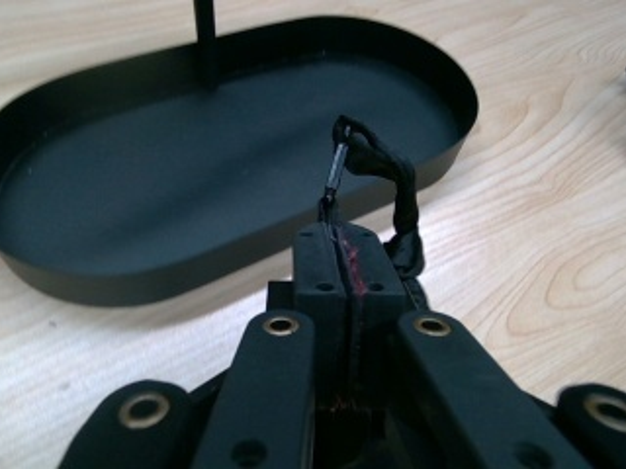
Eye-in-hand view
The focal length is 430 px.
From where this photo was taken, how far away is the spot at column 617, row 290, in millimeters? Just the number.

231

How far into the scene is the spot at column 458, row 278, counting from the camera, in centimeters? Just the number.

22.5

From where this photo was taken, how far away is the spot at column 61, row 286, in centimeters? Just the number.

17.7

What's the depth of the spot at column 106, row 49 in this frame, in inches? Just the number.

12.3

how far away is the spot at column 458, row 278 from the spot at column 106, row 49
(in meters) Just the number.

0.298

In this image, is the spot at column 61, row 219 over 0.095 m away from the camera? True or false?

true

